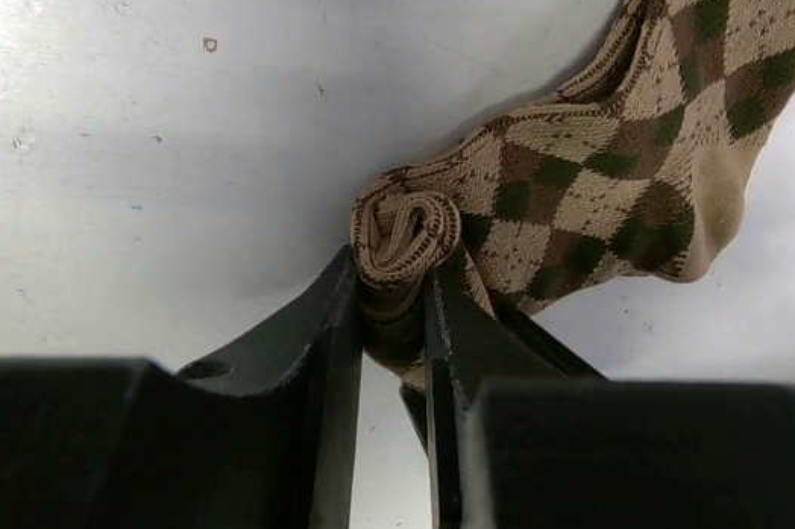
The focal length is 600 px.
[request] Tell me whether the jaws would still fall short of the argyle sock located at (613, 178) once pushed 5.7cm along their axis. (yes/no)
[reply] No
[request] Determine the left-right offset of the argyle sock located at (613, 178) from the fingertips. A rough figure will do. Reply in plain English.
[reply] The side-to-side move that centers the gripper on the argyle sock located at (613, 178) is 6cm to the right.
